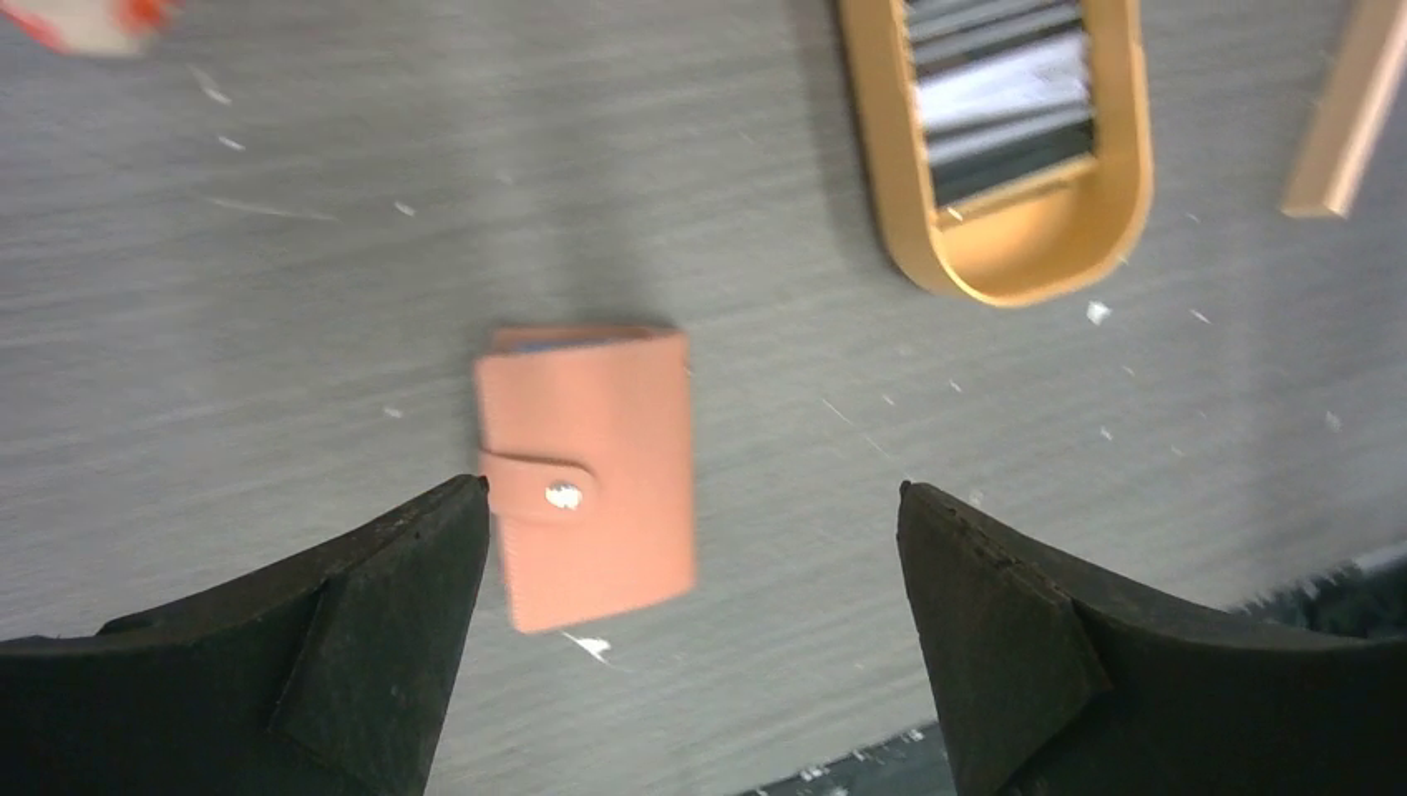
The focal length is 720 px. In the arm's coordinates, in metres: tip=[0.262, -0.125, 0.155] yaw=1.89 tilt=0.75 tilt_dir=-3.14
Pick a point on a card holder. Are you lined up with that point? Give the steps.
Card holder: pixel (583, 385)
Spot straight below the gripper: (606, 401)
Offset right in the picture ≈ -0.008 m
Offset up in the picture ≈ 0.006 m
Picture right, in the arm's axes = (cos(yaw), sin(yaw)) = (cos(1.89), sin(1.89)) = (-0.314, 0.949)
Picture up, in the arm's axes = (-sin(yaw), cos(yaw)) = (-0.949, -0.314)
Move = offset right × picture right + offset up × picture up = -0.008 × (-0.314, 0.949) + 0.006 × (-0.949, -0.314) = (-0.003, -0.009) m
Target = tip + move = (0.262, -0.125) + (-0.003, -0.009) = (0.259, -0.134) m
Distance to move = √((-0.003)² + (-0.009)²) = 0.009 m
Lined up (within 0.02 m)? 0.009 < 0.02, so yes
